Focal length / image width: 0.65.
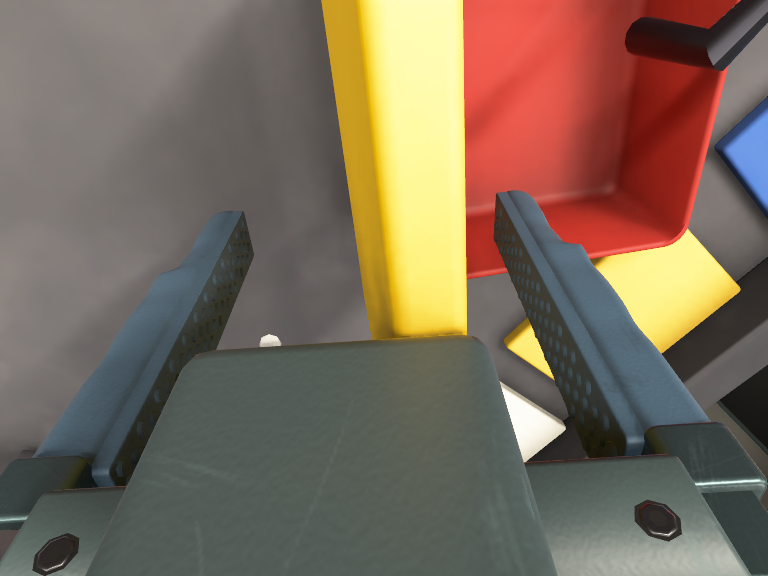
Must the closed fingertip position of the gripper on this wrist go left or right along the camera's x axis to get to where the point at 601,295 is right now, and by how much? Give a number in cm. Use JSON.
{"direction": "right", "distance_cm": 5.1}

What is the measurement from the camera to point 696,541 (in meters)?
0.05

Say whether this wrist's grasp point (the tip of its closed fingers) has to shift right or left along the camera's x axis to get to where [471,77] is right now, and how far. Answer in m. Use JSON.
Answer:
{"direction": "right", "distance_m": 0.037}

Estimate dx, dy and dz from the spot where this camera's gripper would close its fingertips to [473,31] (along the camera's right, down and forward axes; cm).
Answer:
(3.7, -7.2, 1.7)

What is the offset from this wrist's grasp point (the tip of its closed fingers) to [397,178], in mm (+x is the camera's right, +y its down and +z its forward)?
(5, 12, -125)

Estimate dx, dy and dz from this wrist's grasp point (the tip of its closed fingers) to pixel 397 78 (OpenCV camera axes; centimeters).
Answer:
(0.5, 0.5, -12.9)

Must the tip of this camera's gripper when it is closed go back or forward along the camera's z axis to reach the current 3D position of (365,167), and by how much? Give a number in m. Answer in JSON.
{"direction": "back", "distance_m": 0.111}

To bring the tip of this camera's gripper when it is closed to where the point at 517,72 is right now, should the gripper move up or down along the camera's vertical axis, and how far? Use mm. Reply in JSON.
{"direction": "up", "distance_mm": 61}

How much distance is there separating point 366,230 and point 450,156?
3.7 cm

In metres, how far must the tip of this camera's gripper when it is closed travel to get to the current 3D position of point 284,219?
0.06

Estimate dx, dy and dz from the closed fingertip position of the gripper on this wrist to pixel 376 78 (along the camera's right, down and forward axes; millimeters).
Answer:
(4, 5, -129)

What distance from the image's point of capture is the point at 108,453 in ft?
0.27

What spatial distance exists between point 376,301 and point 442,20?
51 mm

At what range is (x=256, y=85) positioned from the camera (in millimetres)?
185

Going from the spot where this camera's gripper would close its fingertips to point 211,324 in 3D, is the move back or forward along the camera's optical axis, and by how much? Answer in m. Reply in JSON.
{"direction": "back", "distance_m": 0.041}

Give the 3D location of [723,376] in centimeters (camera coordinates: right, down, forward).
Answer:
(17.7, 4.6, 26.4)

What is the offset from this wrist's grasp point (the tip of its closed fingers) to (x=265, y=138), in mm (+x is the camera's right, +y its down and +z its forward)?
(-42, -37, 29)

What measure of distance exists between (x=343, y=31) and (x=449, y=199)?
27 mm

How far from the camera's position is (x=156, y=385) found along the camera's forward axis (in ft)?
0.32

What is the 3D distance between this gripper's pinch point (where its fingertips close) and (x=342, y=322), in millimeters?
90
